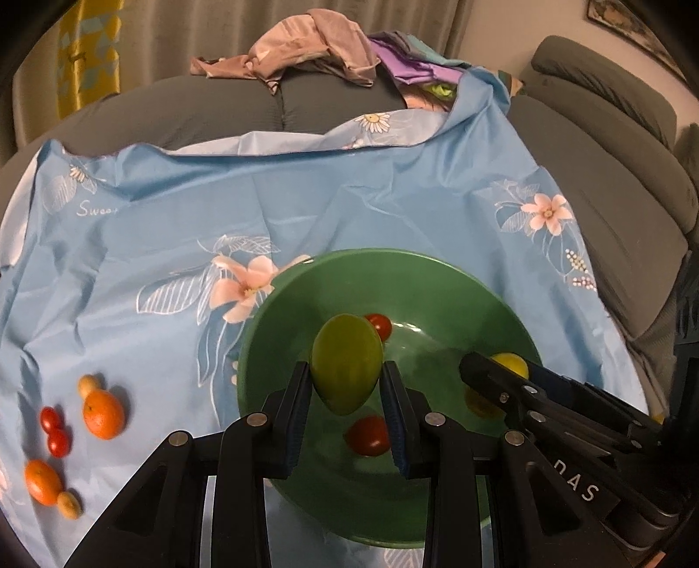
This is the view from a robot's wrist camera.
Would it be incorrect to say the green oval lime-like fruit near [348, 350] sits farther from the lens than the red tomato near [367, 436]? Answer: Yes.
After a top-bottom mirror of this image, would the part of the light blue flowered cloth near [139, 259] sit in the right or left half? Answer: Left.
